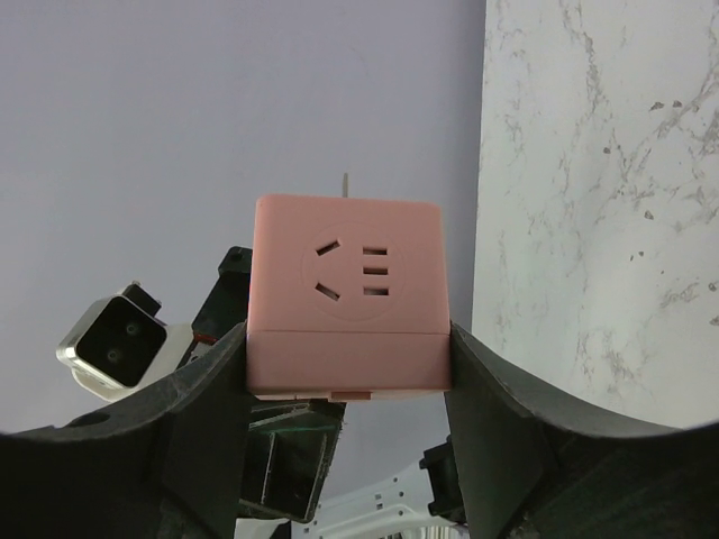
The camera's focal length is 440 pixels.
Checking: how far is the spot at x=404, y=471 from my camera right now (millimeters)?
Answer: 490 mm.
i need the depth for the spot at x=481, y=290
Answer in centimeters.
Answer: 70.4 cm.
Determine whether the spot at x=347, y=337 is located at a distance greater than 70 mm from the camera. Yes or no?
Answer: Yes.
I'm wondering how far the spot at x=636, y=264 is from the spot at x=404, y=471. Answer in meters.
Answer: 0.319 m.
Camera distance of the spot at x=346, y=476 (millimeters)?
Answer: 802 mm.
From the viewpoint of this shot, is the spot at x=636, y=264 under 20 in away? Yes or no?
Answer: Yes.
